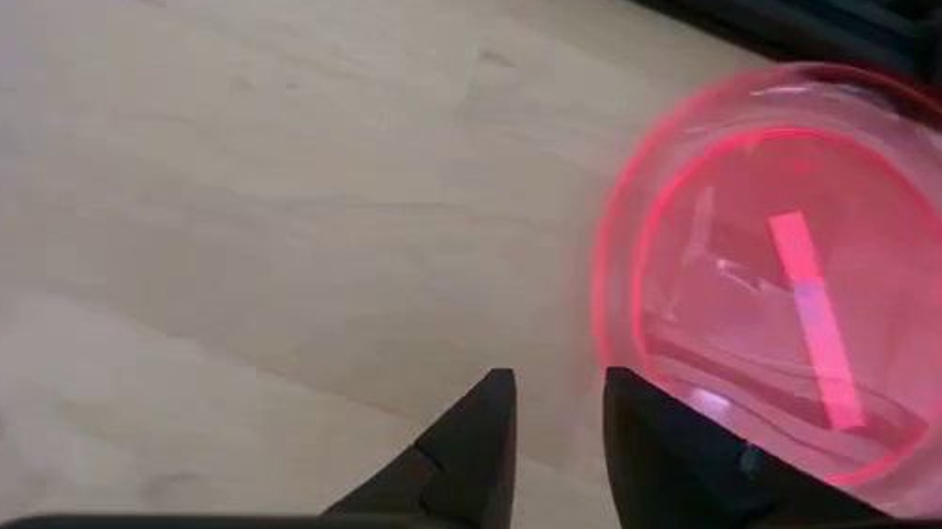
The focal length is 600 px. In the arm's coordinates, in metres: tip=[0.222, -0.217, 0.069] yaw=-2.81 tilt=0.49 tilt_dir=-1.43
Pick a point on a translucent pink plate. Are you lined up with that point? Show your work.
Translucent pink plate: pixel (821, 294)
Spot straight below the gripper: (506, 376)
Offset right in the image ≈ 0.102 m
Offset up in the image ≈ 0.026 m
Image right, in the arm's axes = (cos(yaw), sin(yaw)) = (cos(-2.81), sin(-2.81)) = (-0.946, -0.326)
Image up, in the arm's axes = (-sin(yaw), cos(yaw)) = (0.326, -0.946)
Move = offset right · image right + offset up · image up = 0.102 · (-0.946, -0.326) + 0.026 · (0.326, -0.946) = (-0.088, -0.058) m
Goal = tip + move = (0.222, -0.217) + (-0.088, -0.058) = (0.134, -0.275) m
Distance to move = √((-0.088)² + (-0.058)²) = 0.105 m
Lined up (within 0.02 m)? 0.105 ≥ 0.02, so no
